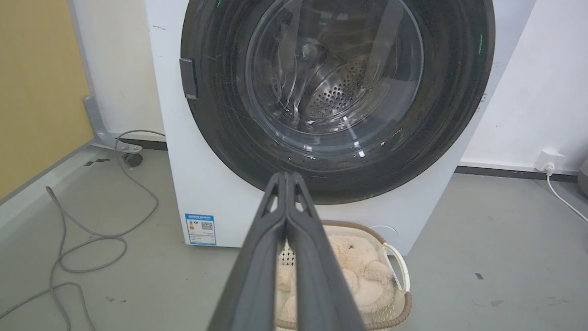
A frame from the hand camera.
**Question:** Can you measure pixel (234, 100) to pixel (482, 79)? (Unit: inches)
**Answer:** 16.1 inches

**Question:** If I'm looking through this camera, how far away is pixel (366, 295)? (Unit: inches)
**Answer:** 19.1 inches

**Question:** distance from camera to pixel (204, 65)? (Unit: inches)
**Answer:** 15.0 inches

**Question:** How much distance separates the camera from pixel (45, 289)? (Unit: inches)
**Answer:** 21.1 inches

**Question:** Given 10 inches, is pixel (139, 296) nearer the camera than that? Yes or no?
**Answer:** no

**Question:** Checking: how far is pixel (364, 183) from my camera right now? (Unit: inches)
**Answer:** 19.7 inches

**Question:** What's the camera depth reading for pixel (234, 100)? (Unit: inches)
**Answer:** 17.1 inches

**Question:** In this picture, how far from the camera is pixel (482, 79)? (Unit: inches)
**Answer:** 15.1 inches

